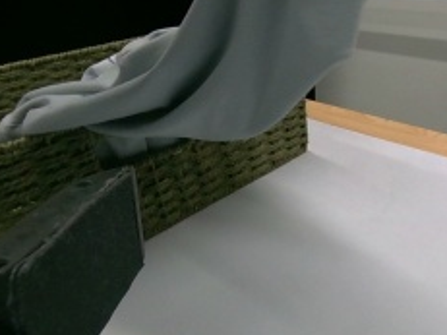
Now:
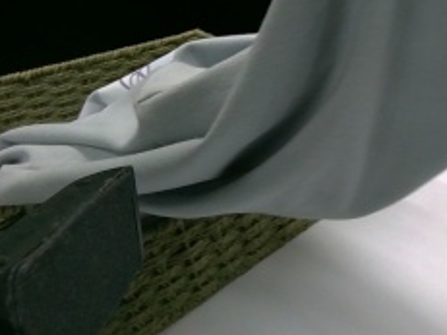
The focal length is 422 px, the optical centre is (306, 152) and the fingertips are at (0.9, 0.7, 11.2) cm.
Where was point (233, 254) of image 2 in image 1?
[192, 192]
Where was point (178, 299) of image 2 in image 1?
[150, 221]
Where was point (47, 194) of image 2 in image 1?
[61, 125]
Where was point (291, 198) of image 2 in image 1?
[213, 119]
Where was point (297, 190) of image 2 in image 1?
[214, 112]
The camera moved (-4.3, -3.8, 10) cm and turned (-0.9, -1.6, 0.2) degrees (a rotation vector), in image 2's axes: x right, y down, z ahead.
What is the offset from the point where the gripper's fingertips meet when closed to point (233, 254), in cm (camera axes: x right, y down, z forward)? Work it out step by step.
Match in image 1: (192, 192)
Lens distortion: small
Without the rotation = (192, 192) rotated by (0.9, 1.6, -0.2) degrees = (205, 185)
Shift in y = 185 - 254 = -69 px
Pixels from centre = 185 - 152 = 33 px
Depth = (focal length · move down - pixels from centre · move ahead) / shift = (422 · (-3.8) - 33 · 10) / (-69) = (-1603.6 - 330) / (-69) = -1933.6 / (-69) = 28.0 cm
Right of the camera = (x - centre x) · depth / focal length = (233 - 306) · 28.0 / 422 = -4.8 cm
Down from the camera = (y - centre y) · depth / focal length = (254 - 152) · 28.0 / 422 = 6.8 cm
From the fingertips = (right, down, depth) - fingertips = (-4.8, 6.8, 28.0) - (0.9, 0.7, 11.2) = (-5.7, 6.1, 16.8) cm
If I closed now, would that point be between the fingertips? no
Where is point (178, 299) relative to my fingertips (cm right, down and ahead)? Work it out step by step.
Match in image 1: (150, 221)
Lens distortion: small
Without the rotation = (150, 221) rotated by (0.9, 1.6, -0.2) degrees = (164, 214)
Shift in y = 214 - 299 = -85 px
Pixels from centre = 214 - 152 = 62 px
Depth = (focal length · move down - pixels from centre · move ahead) / shift = (422 · (-3.8) - 62 · 10) / (-85) = (-1603.6 - 620) / (-85) = -2223.6 / (-85) = 26.2 cm
Right of the camera = (x - centre x) · depth / focal length = (178 - 306) · 26.2 / 422 = -7.9 cm
Down from the camera = (y - centre y) · depth / focal length = (299 - 152) · 26.2 / 422 = 9.1 cm
From the fingertips = (right, down, depth) - fingertips = (-7.9, 9.1, 26.2) - (0.9, 0.7, 11.2) = (-8.8, 8.4, 15.0) cm
If I closed now, would that point be between the fingertips? no
